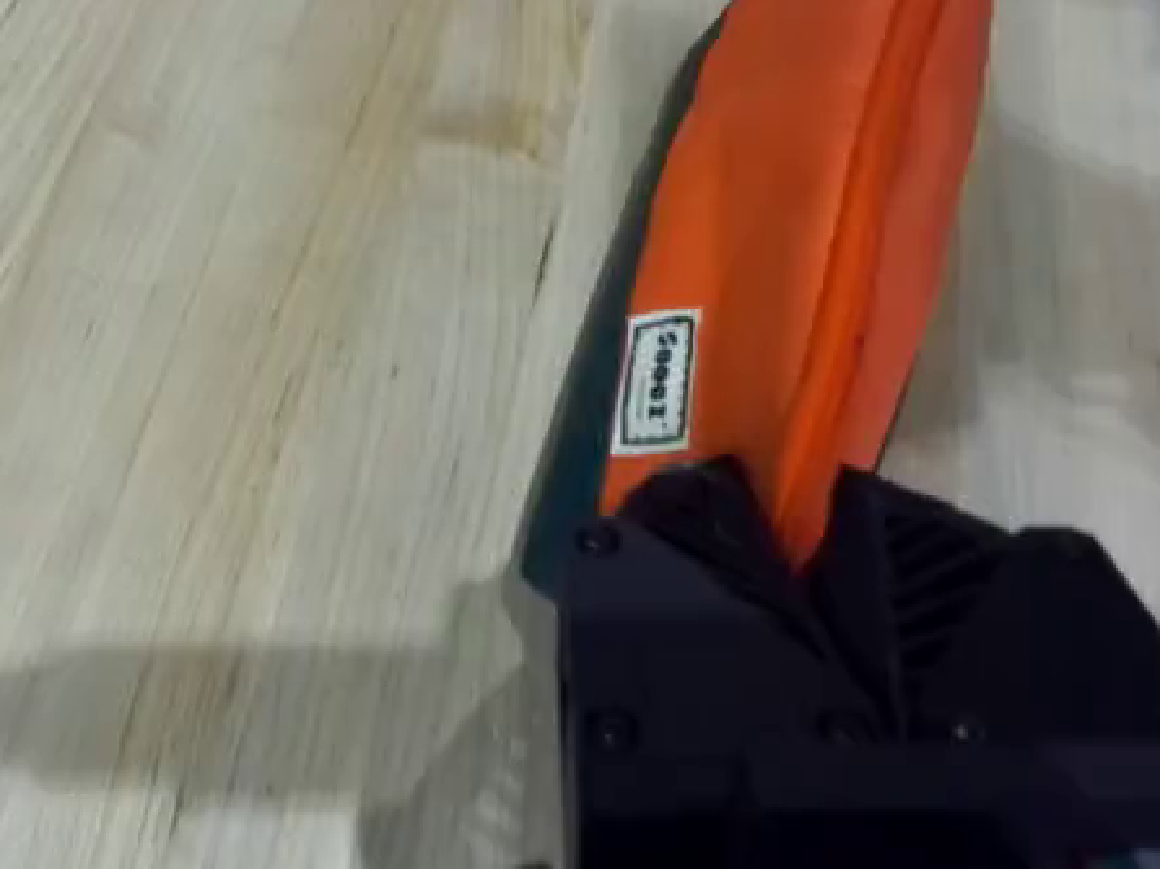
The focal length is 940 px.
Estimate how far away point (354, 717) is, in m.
0.230
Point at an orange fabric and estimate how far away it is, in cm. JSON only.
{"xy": [803, 206], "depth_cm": 20.0}
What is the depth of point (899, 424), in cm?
28.9
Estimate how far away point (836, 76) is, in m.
0.210
